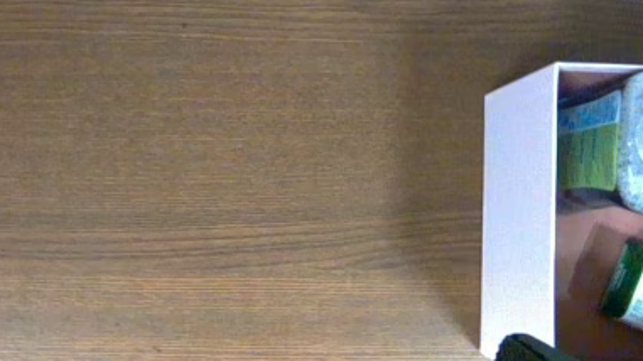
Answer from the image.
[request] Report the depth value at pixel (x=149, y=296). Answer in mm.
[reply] 390 millimetres.
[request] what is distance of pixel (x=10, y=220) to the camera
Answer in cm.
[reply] 38.0 centimetres.
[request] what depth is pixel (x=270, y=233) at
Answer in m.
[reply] 0.404 metres.
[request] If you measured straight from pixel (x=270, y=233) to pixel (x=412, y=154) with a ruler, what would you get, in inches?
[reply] 4.7 inches.
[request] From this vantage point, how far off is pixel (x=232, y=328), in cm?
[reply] 39.6 centimetres.
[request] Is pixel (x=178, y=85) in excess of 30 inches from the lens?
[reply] No.
